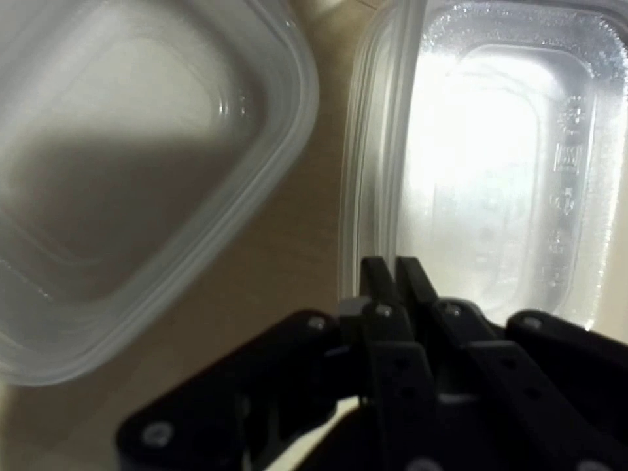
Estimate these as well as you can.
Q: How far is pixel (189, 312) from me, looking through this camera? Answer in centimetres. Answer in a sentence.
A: From the viewpoint of this photo, pixel (189, 312) is 28.6 centimetres away.
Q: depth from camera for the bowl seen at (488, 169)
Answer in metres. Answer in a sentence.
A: Measured from the camera, the bowl seen at (488, 169) is 0.228 metres away.
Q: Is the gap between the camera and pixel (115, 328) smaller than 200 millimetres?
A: no
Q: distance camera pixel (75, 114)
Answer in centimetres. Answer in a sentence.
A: Looking through the camera, pixel (75, 114) is about 26.4 centimetres away.
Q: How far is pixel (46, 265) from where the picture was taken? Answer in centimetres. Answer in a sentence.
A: The estimated depth of pixel (46, 265) from the camera is 27.3 centimetres.
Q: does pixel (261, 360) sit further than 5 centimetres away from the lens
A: yes
